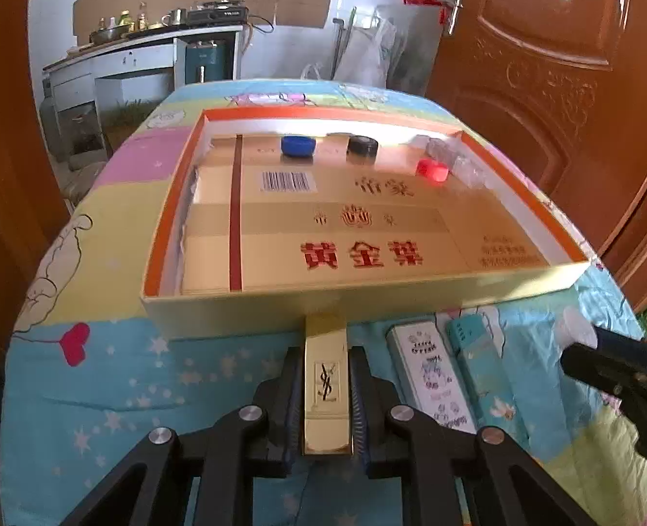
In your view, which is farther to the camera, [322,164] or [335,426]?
[322,164]

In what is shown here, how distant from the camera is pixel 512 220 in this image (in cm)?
24.3

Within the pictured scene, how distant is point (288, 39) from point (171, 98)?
64.22 inches

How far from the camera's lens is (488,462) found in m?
0.053

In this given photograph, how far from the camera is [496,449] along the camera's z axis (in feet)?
0.187

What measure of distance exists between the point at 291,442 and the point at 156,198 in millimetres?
194

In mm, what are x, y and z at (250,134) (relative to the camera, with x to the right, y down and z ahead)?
(-74, -131, 277)

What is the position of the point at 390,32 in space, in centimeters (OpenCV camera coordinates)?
(31.4, -111.1, 108.7)

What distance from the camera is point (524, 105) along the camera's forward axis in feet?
1.798

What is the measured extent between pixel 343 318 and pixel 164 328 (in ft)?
0.262

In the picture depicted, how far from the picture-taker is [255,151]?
25.0 centimetres

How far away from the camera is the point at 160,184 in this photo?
0.205 metres

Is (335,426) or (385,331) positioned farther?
(385,331)

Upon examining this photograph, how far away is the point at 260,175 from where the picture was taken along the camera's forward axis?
0.682 ft

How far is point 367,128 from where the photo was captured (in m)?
0.299

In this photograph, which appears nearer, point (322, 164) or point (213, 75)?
point (322, 164)

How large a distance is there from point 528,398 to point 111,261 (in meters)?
0.254
